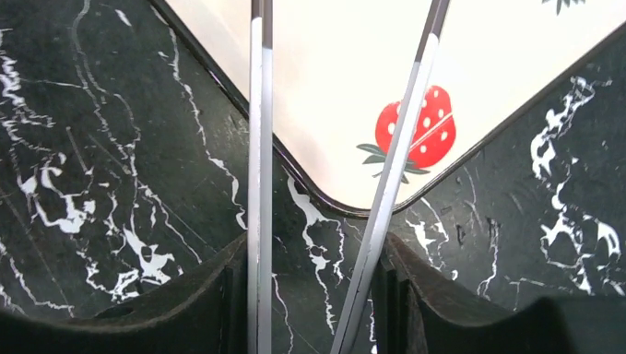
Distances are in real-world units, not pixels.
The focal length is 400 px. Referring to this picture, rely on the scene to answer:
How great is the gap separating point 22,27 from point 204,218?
0.460ft

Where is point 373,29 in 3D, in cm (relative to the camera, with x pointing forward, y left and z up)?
(23.0, -3.5, 8.4)

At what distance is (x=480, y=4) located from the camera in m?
0.230

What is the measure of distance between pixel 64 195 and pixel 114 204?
0.091 feet

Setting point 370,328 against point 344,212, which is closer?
point 344,212

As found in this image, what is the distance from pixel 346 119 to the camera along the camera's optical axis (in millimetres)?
233

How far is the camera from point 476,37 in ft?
0.758

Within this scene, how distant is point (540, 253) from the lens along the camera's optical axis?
0.247m

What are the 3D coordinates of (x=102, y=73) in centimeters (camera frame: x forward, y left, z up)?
(23.1, 11.6, 5.7)

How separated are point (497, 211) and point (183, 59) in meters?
0.208

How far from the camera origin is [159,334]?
6.1 centimetres

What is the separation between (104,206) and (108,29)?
98 mm

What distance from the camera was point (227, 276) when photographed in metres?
0.103

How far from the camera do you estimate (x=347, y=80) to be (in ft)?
0.758

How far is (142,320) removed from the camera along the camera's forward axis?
69 mm

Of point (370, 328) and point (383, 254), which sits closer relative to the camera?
point (383, 254)

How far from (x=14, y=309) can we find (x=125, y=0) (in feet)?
0.618

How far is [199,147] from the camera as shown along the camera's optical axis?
9.27 inches

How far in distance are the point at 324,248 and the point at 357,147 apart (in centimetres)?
6.4

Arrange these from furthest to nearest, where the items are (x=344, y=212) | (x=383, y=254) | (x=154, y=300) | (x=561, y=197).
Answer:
1. (x=561, y=197)
2. (x=344, y=212)
3. (x=383, y=254)
4. (x=154, y=300)

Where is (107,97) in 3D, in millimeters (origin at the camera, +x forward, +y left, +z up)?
(232, 114, 44)

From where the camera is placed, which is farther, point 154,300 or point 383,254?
point 383,254

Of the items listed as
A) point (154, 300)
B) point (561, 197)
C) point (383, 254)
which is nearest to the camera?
point (154, 300)
